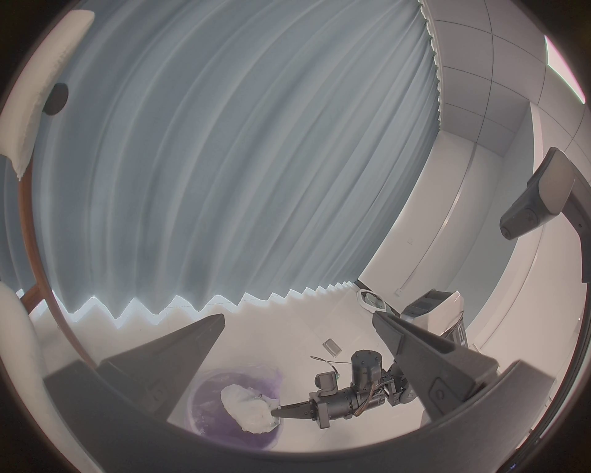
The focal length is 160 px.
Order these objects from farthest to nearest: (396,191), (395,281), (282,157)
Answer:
(395,281) → (396,191) → (282,157)

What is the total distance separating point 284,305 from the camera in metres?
1.088

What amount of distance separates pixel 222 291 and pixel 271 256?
32.3 centimetres

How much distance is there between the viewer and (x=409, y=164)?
4.448ft

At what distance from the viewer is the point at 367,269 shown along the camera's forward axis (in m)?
2.152

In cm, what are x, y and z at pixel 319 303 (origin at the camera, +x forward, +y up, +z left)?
(133.3, -58.0, -20.2)

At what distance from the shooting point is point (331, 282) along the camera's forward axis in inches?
63.39

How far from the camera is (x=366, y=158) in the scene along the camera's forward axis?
0.868 meters

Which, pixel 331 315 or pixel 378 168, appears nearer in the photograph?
pixel 378 168

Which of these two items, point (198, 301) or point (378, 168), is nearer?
point (198, 301)

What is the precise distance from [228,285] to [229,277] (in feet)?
0.168

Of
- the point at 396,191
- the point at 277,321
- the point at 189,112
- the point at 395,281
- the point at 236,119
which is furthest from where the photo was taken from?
the point at 395,281

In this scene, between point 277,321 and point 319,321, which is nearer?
point 277,321

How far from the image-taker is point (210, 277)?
1.933 feet

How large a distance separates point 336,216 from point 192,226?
80.2 centimetres

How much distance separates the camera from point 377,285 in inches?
80.22

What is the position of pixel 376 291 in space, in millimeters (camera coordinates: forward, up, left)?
(2034, -760, -1120)

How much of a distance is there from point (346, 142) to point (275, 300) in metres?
1.067

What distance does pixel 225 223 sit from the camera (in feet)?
1.766

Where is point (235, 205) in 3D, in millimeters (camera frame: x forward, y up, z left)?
(521, 106, 206)

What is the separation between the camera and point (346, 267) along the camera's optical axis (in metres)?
1.651

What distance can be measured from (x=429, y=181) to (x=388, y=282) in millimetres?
1519

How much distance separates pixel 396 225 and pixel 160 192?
240.3 centimetres
